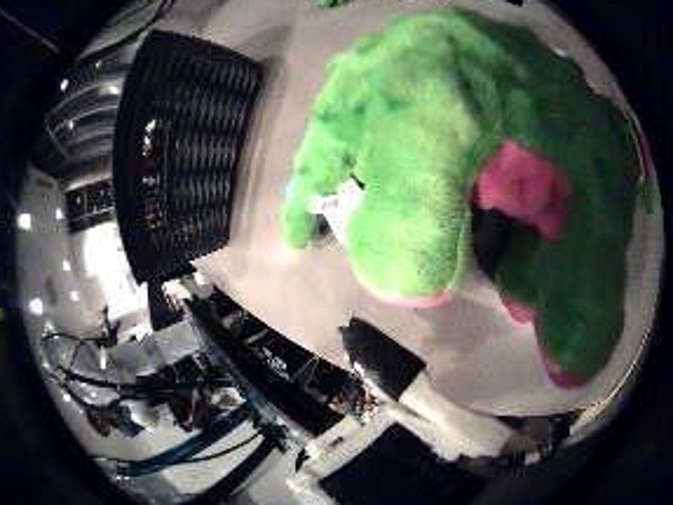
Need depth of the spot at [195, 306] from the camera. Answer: 15.8 inches
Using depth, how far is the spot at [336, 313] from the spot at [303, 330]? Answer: 2.3 inches
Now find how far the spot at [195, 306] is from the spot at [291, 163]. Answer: 19.6 inches
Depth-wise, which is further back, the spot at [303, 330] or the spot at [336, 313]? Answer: The spot at [303, 330]
